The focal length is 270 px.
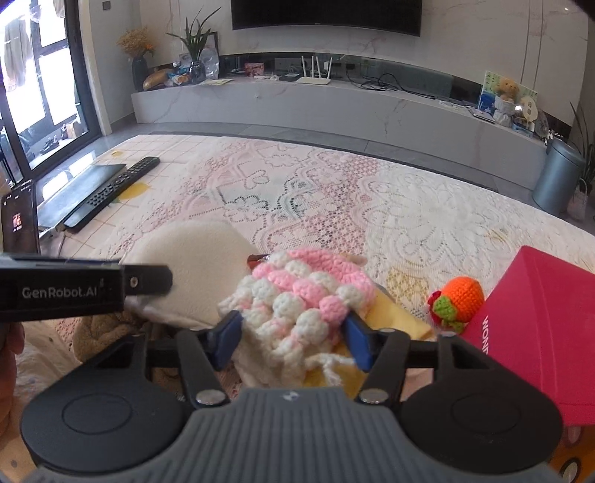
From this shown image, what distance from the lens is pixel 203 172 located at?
1.374 feet

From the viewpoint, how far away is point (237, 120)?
5.545ft

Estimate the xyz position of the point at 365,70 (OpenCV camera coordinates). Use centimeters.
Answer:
(44.4, -110.2, 141.4)

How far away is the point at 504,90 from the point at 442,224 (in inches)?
60.61

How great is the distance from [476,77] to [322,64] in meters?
0.954

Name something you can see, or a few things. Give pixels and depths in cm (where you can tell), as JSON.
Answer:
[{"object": "crochet orange", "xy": [461, 297], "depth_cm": 19.3}, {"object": "lace-covered bench", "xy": [409, 208]}, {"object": "red box", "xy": [531, 334]}]

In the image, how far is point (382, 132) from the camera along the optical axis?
4.637 feet

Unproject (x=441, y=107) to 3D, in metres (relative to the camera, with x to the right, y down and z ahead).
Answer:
(0.790, -0.759, 1.190)

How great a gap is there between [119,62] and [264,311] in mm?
2712

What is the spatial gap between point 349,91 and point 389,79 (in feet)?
1.112

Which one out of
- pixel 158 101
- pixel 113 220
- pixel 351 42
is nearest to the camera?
pixel 113 220

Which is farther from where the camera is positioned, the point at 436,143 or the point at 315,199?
the point at 436,143

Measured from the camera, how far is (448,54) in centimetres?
111.9

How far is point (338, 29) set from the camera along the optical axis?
126.7 cm

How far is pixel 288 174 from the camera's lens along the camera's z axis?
0.400m

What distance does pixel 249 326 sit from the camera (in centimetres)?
13.0

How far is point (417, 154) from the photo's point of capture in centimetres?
137.9

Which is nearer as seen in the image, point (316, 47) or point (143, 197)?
point (143, 197)
